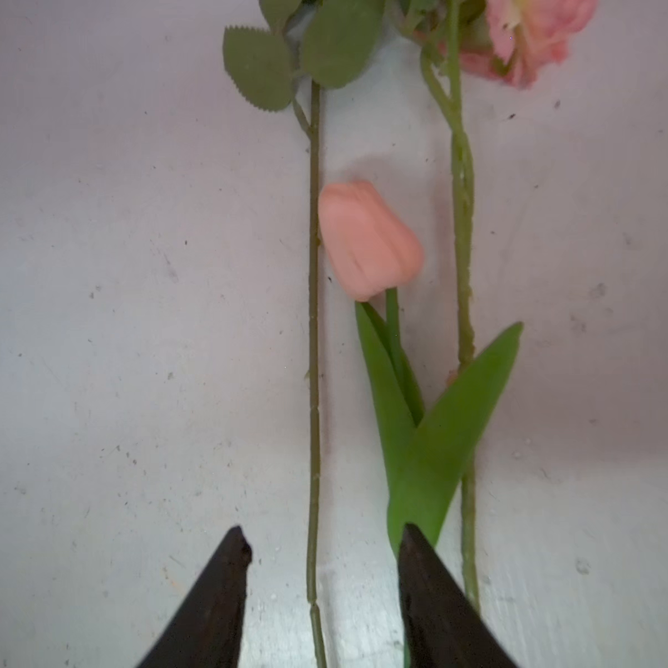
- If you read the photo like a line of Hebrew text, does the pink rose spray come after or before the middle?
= before
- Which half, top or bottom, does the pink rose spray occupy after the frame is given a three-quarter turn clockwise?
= top
